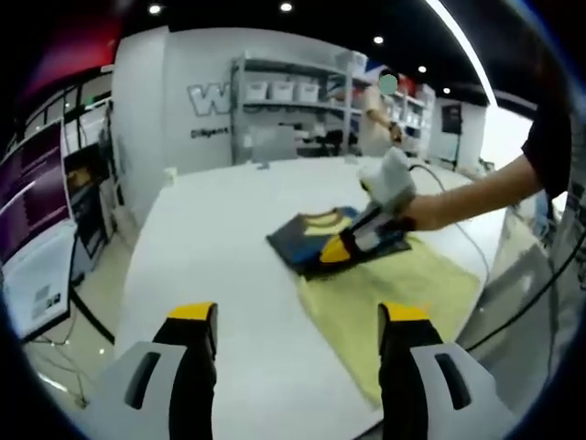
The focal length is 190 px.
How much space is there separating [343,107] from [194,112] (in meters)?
2.036

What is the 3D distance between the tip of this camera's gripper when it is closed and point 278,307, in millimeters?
179

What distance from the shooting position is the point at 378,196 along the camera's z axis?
26.1 cm

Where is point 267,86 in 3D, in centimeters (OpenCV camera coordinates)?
(-35.8, -162.2, 194.5)

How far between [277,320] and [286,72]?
3.074 m

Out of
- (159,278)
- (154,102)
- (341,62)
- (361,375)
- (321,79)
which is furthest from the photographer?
(321,79)

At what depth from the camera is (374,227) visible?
10.33 inches

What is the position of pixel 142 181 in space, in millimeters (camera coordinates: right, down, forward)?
(-1949, -496, 1844)

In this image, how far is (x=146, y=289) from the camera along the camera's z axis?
27.1 centimetres

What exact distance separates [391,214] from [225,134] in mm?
2680

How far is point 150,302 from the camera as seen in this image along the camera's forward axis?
9.73 inches

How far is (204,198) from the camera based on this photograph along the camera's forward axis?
638 mm

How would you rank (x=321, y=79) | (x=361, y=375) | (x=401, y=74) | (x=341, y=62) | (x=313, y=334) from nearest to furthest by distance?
(x=361, y=375)
(x=313, y=334)
(x=341, y=62)
(x=321, y=79)
(x=401, y=74)

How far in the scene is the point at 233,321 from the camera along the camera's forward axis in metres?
0.250

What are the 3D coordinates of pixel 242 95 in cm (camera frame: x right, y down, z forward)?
(-60.1, -135.8, 175.2)

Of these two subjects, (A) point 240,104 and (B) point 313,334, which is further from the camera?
(A) point 240,104

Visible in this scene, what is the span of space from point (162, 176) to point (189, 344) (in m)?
2.627

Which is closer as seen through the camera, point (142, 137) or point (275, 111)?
point (142, 137)

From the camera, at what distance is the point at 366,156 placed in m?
1.604

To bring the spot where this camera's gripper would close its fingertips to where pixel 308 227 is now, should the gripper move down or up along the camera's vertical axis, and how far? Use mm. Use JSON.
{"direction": "up", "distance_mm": 33}

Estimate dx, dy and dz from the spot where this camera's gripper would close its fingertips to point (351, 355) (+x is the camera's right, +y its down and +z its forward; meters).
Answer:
(0.074, 0.128, 0.082)

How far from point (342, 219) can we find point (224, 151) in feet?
8.059

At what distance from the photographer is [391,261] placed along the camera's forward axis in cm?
37.4

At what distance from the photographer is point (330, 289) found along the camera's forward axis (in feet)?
1.021

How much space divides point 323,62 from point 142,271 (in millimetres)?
3563

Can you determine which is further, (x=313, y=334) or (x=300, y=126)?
(x=300, y=126)

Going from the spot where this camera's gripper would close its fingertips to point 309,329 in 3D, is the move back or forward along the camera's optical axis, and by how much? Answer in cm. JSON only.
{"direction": "forward", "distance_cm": 12.2}
